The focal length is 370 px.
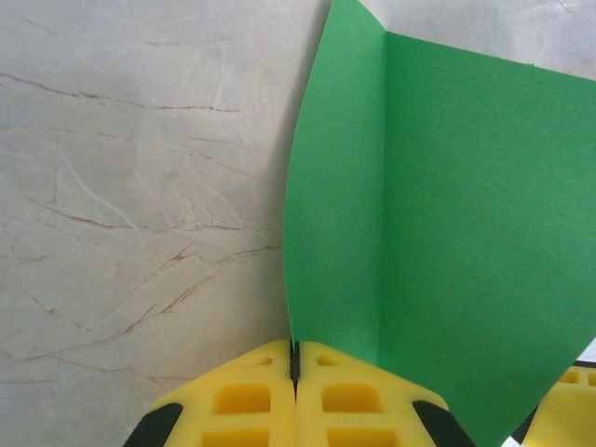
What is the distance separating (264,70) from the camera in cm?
8.2

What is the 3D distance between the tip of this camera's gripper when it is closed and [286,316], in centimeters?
1.3

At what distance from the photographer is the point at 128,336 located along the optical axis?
3.08 inches

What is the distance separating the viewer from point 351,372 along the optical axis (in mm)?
73

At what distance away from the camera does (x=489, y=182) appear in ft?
0.294

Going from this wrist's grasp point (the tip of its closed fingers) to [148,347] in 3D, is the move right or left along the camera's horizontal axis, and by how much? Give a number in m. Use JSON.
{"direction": "left", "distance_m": 0.033}

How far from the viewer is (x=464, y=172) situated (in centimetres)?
9.2

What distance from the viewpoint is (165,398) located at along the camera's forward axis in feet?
0.216

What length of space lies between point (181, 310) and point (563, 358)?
9.3cm

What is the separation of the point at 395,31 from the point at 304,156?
1.75 inches

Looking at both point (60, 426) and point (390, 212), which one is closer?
point (60, 426)

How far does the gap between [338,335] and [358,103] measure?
2.54 inches

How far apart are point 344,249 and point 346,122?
0.034 meters

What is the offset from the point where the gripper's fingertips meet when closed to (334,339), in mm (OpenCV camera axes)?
(11, -2, 12)

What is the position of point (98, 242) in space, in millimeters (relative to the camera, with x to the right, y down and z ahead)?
(-38, 4, 71)

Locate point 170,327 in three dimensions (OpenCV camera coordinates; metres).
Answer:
(-0.028, 0.023, 0.083)

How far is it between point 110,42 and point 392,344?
10.6 cm

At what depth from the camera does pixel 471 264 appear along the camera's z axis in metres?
0.095

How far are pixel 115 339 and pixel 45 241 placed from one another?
25mm

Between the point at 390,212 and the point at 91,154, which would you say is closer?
the point at 91,154

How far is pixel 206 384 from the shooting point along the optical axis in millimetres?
70

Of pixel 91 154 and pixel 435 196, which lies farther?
pixel 435 196

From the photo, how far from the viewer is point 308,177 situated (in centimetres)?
9.2

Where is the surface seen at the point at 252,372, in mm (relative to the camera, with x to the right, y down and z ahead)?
(-8, 30, 74)

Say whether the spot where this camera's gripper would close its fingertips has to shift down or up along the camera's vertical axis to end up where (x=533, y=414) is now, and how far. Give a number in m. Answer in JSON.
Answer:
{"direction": "down", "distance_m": 0.039}
